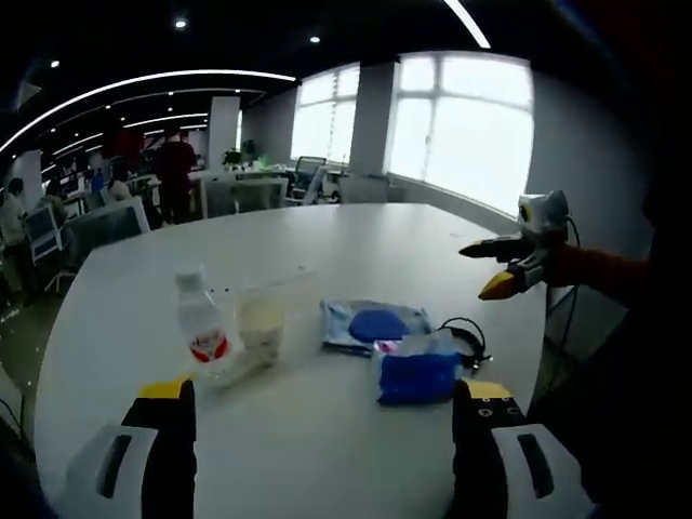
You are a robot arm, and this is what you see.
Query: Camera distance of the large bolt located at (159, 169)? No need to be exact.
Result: I don't see any large bolt in this image.
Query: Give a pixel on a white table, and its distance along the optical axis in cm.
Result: (324, 243), 71 centimeters
